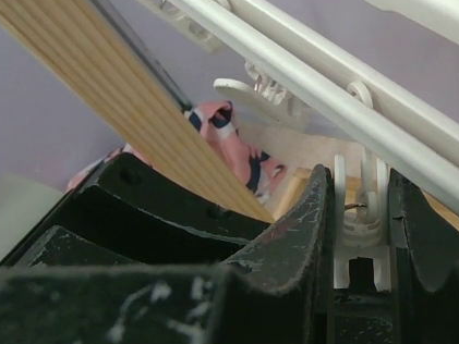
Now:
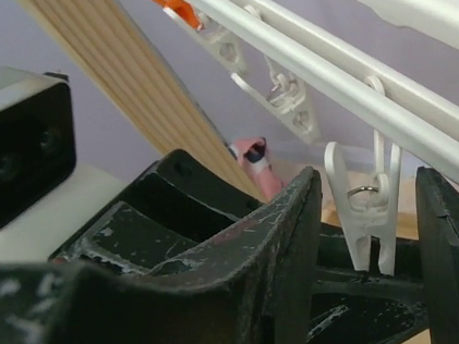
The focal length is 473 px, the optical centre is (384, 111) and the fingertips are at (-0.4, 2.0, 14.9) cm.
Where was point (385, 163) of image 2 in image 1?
[372, 177]
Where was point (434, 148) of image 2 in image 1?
[424, 171]
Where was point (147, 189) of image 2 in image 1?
[89, 203]
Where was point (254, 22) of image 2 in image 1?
[215, 7]
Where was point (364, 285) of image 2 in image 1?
[344, 305]
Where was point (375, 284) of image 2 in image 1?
[355, 303]
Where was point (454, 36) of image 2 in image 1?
[445, 26]
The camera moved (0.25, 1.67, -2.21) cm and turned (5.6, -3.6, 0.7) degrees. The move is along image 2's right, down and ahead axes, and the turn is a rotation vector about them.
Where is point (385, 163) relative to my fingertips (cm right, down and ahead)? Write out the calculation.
Same point in image 1: (372, 177)
Lens distortion: small
With the camera's turn undone = (372, 177) rotated by (-5.6, 3.6, -0.7) degrees = (403, 225)
Parallax in y = 225 - 163 = 62 px
Pixels from centre = 225 - 111 = 114 px
Depth = (focal length * move down - pixels from centre * move ahead) / parallax = (473 * 1.67 - 114 * (-2.21)) / 62 = (789.91 - (-251.94)) / 62 = 1041.85 / 62 = 16.8 cm
Right of the camera = (x - centre x) * depth / focal length = (385 - 384) * 16.8 / 473 = 0.0 cm
Down from the camera = (y - centre y) * depth / focal length = (163 - 111) * 16.8 / 473 = 1.8 cm
Offset = (right, down, depth) - fingertips = (0.0, 1.8, 16.8) - (-0.4, 2.0, 14.9) = (0.4, -0.2, 1.9) cm
Between the fingers? maybe
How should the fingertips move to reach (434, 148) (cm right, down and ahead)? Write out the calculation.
Same point in image 1: (424, 171)
Lens distortion: small
With the camera's turn undone = (424, 171) rotated by (-5.6, 3.6, -0.7) degrees = (456, 219)
Parallax in y = 219 - 148 = 71 px
Pixels from centre = 219 - 111 = 108 px
Depth = (focal length * move down - pixels from centre * move ahead) / parallax = (473 * 1.67 - 108 * (-2.21)) / 71 = (789.91 - (-238.68)) / 71 = 1028.59 / 71 = 14.5 cm
Right of the camera = (x - centre x) * depth / focal length = (434 - 384) * 14.5 / 473 = 1.5 cm
Down from the camera = (y - centre y) * depth / focal length = (148 - 111) * 14.5 / 473 = 1.1 cm
Offset = (right, down, depth) - fingertips = (1.5, 1.1, 14.5) - (-0.4, 2.0, 14.9) = (1.9, -0.9, -0.4) cm
Between the fingers? yes
